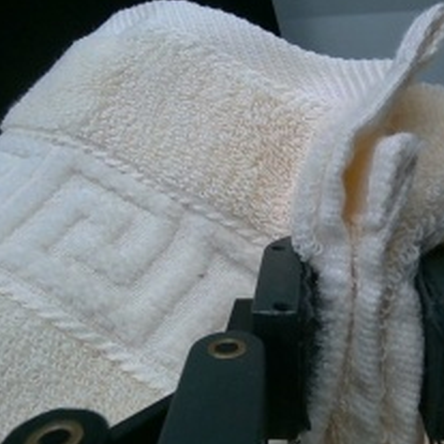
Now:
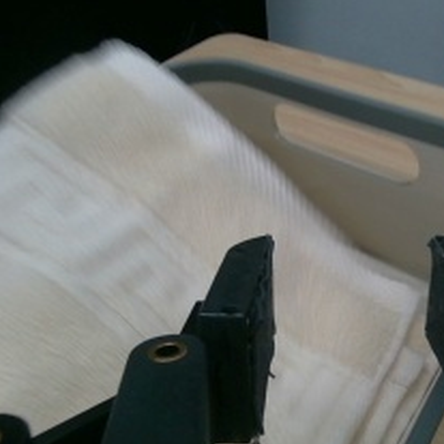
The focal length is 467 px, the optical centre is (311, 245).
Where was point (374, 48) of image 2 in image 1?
hidden
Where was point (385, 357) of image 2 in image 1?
hidden
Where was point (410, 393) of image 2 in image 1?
hidden
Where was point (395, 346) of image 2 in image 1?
hidden
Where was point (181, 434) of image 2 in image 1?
on the gripper
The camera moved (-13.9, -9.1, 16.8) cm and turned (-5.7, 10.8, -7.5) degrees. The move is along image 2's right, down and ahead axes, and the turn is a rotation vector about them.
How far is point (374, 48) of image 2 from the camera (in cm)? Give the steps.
In image 1: hidden, so can't triangulate
Depth ≈ 134.1 cm
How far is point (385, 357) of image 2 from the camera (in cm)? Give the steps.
In image 1: hidden, so can't triangulate
Depth ≈ 21.2 cm
